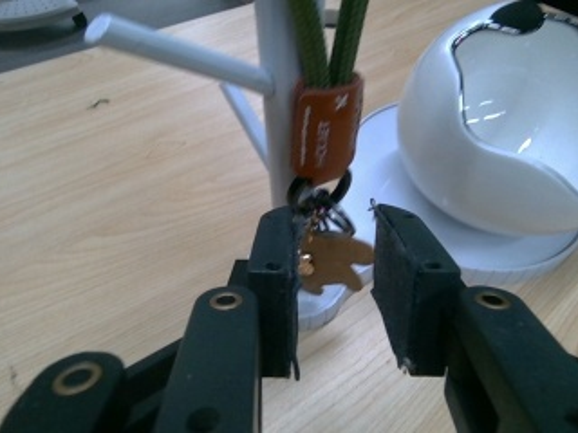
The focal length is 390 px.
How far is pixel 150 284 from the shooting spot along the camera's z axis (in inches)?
8.95

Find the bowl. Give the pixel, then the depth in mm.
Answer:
(537, 116), 256 mm

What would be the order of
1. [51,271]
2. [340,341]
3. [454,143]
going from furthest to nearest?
[51,271] > [340,341] > [454,143]

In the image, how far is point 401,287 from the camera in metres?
0.09

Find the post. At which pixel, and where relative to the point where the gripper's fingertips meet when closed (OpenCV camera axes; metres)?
(275, 55), offset (-0.016, -0.055, 0.004)

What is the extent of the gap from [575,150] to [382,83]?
0.17 m

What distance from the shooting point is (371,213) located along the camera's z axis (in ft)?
0.82

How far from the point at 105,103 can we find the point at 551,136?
13.50 inches

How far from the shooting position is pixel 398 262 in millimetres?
87

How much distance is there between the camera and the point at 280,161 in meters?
0.13

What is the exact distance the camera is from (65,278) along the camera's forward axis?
8.98 inches

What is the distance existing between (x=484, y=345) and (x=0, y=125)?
379 millimetres

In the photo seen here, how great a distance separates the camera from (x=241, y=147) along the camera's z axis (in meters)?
0.30

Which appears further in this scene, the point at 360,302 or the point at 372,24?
the point at 372,24

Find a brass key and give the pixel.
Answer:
[335,262]

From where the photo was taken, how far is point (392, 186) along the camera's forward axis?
0.26 m

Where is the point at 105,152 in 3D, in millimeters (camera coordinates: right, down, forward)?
(-139, -49, 298)

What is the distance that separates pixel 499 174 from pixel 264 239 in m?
0.14

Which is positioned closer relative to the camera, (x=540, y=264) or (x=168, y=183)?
(x=540, y=264)

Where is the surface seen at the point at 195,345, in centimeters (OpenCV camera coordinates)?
(-1.5, 2.0, 6.2)
